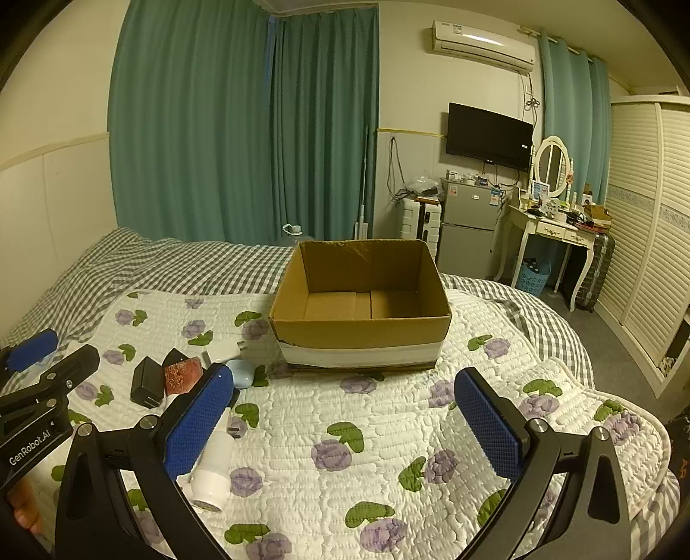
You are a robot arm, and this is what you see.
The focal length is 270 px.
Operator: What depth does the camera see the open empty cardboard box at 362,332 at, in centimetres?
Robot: Around 30.3 centimetres.
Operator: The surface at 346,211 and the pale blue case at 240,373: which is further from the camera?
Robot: The surface at 346,211.
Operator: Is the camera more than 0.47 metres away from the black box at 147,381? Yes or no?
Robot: No.
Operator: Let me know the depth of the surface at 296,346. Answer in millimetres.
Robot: Around 326 millimetres.
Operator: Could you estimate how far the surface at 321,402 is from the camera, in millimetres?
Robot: Around 320 millimetres.
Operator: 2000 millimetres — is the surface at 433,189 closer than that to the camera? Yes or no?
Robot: Yes.
